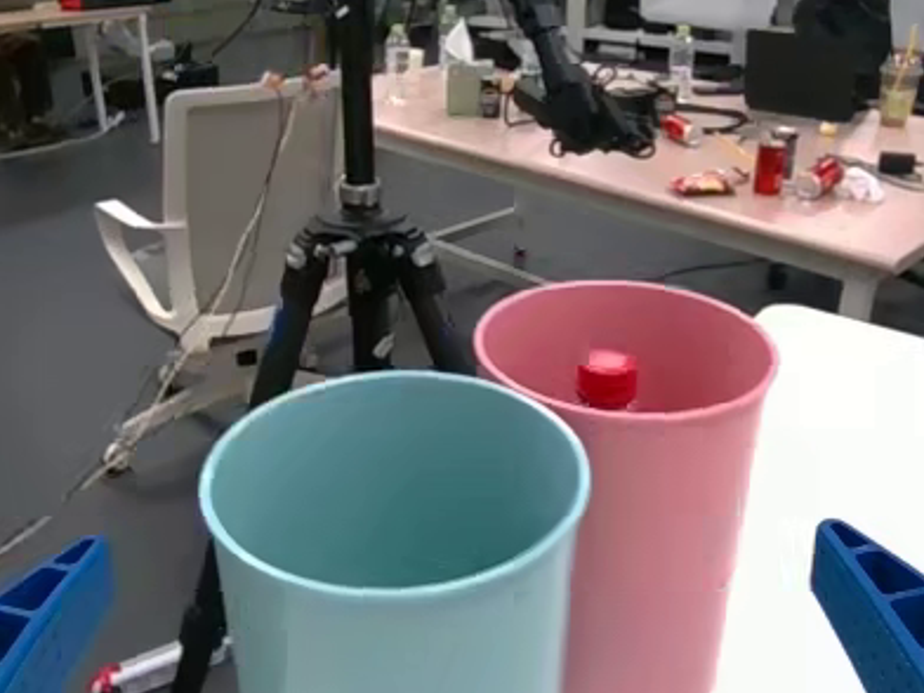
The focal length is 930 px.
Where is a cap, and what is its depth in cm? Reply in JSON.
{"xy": [604, 380], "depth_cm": 48.8}
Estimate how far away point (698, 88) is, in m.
2.720
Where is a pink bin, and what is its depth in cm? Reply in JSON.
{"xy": [654, 564], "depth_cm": 47.3}
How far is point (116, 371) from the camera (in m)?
2.731
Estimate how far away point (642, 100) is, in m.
2.300
